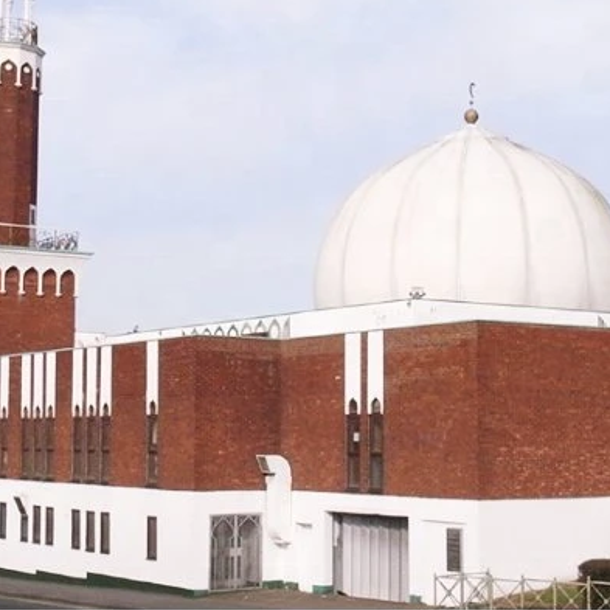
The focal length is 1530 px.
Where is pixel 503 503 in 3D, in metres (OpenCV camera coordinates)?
(4.22, 4.22, 33.20)

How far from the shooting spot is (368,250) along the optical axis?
129 ft

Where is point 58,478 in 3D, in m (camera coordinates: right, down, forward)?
(-7.17, 5.05, 44.48)

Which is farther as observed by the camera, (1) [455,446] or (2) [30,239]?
(2) [30,239]

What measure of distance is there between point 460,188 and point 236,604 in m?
11.5

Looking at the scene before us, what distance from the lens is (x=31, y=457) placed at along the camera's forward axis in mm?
46145

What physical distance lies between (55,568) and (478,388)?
16594 mm

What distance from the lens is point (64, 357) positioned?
44.3 m

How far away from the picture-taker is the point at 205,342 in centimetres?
3823

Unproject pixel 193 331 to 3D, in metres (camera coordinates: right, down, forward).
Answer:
(-3.23, 0.77, 44.26)

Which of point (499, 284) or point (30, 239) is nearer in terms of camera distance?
point (499, 284)

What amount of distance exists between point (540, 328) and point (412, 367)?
2.99 metres

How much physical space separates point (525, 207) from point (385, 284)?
3.97 metres

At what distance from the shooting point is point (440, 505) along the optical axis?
33.9m

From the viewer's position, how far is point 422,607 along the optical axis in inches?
1318

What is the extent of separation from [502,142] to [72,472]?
15267mm

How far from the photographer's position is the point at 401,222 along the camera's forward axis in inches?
1530

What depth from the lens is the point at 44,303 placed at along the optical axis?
170 feet

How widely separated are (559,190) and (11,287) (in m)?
20.4

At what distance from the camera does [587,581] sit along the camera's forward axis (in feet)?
101
